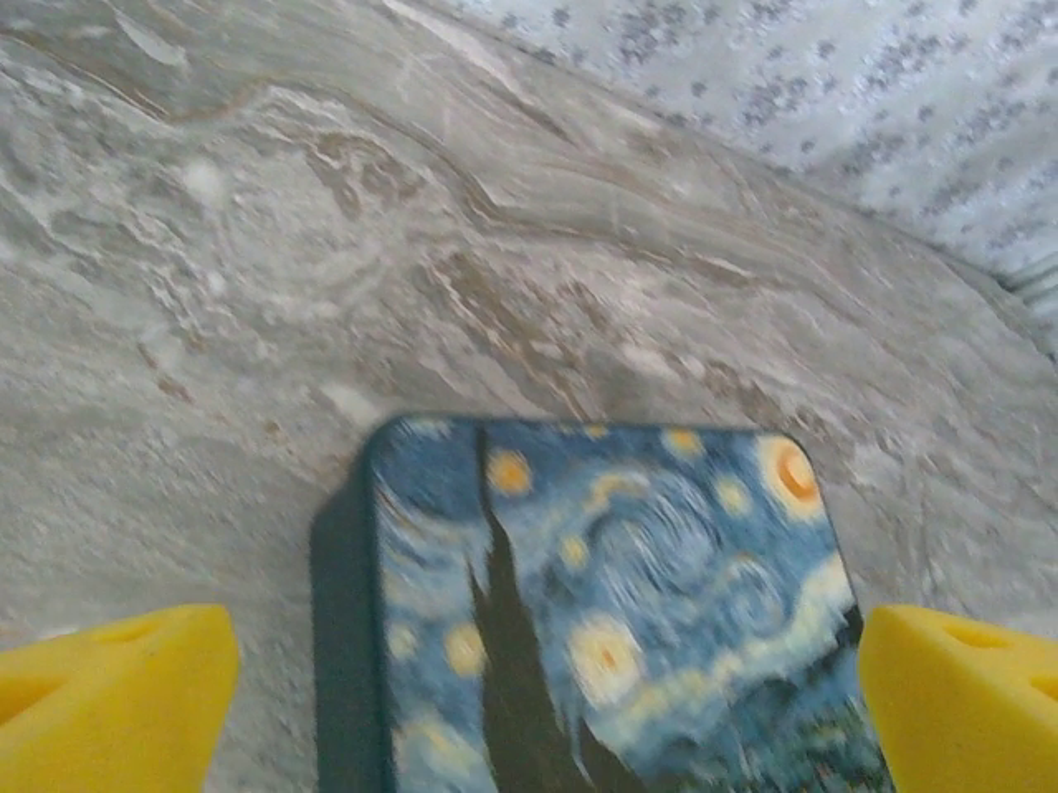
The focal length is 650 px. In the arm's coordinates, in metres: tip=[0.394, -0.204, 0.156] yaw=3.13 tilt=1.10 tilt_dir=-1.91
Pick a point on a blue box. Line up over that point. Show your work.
Blue box: pixel (612, 628)
Going straight down, the gripper lands at: (376, 685)
Gap right in the picture ≈ 0.064 m
Gap up in the picture ≈ 0.019 m
Picture right, in the arm's axes = (cos(yaw), sin(yaw)) = (cos(3.13), sin(3.13)) = (-1.000, 0.012)
Picture up, in the arm's axes = (-sin(yaw), cos(yaw)) = (-0.012, -1.000)
Move = gap right × picture right + gap up × picture up = 0.064 × (-1.000, 0.012) + 0.019 × (-0.012, -1.000) = (-0.064, -0.018) m
New position = tip + move = (0.394, -0.204) + (-0.064, -0.018) = (0.330, -0.222) m
Distance to move = √((-0.064)² + (-0.018)²) = 0.066 m
Lined up before moving (within 0.02 m)? 0.066 ≥ 0.02, so no
